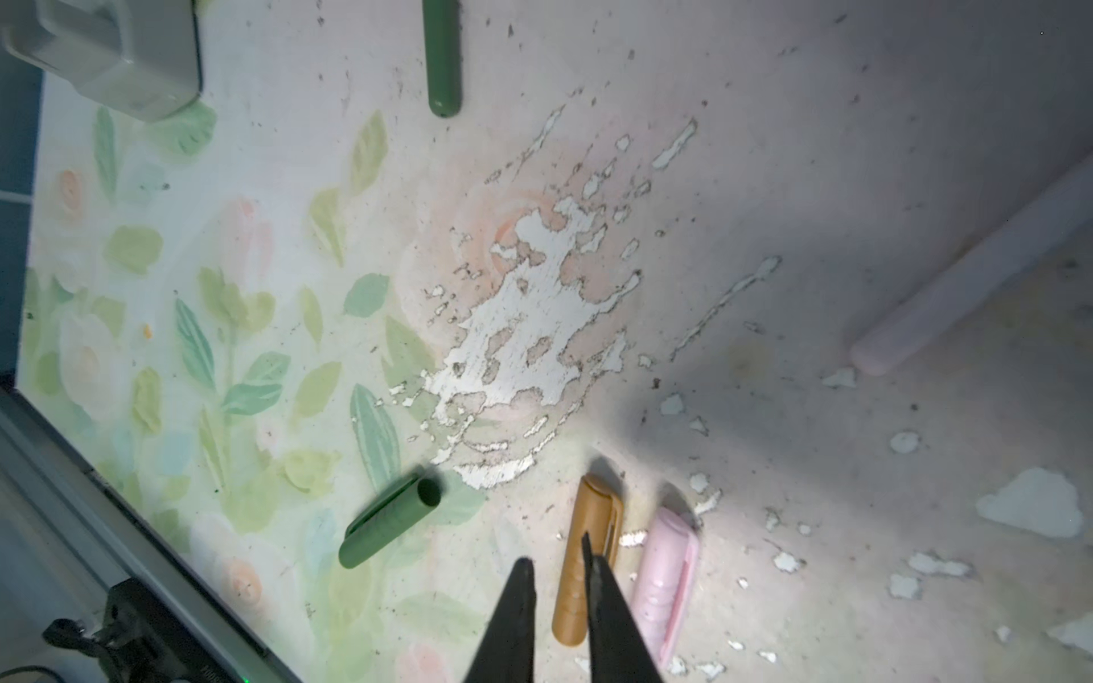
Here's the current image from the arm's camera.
Would a gripper moving from the green cap at pixel column 391, row 525 to the tan cap at pixel column 602, row 502 need to go rightward in the frame?
A: no B: yes
Answer: B
A sideways reach starts at the pink cap at pixel column 664, row 573 and ends at the green cap at pixel column 391, row 525. Which image direction is that, left or right?
A: left B: right
Answer: A
